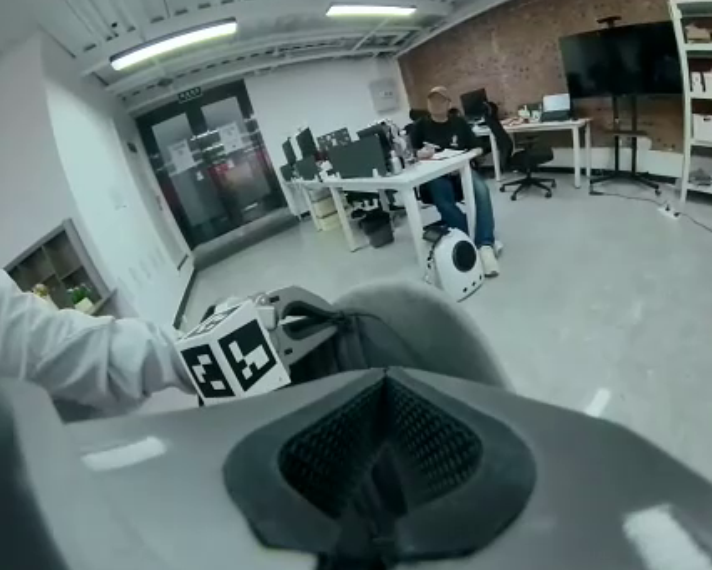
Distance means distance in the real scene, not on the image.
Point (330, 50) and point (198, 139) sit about 2.59 m from each other.
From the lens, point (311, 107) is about 3.73 m away.
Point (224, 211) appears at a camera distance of 3.90 m.
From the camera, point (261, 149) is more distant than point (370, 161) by 2.33 m.
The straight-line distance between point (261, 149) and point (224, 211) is 1.19 m.
